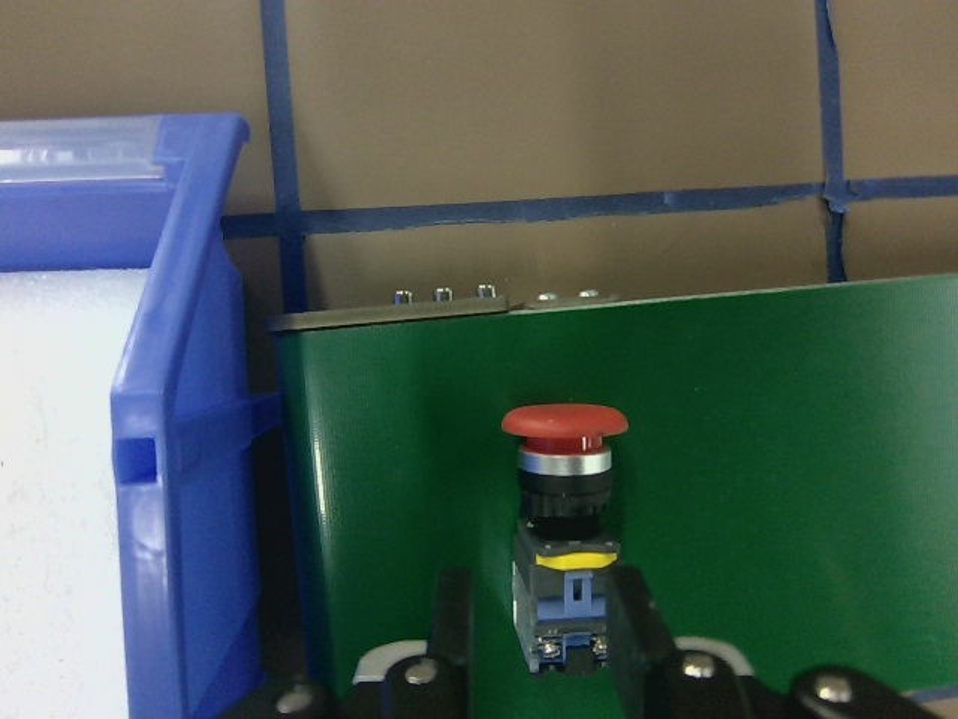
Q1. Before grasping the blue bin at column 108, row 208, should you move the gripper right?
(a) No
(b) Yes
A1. a

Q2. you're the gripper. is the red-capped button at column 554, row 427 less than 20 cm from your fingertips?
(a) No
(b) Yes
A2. b

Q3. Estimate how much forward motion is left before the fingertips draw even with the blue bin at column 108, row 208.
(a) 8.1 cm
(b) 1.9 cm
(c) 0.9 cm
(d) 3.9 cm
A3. a

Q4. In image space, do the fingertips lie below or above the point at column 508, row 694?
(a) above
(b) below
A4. a

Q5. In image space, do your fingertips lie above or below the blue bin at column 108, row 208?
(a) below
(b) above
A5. a

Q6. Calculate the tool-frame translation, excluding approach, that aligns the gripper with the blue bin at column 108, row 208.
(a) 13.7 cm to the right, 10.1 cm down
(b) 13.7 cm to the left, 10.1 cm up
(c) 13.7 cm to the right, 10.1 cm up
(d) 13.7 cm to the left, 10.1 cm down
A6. b

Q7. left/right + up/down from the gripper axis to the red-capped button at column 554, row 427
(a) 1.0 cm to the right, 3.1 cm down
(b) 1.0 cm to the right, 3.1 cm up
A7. b

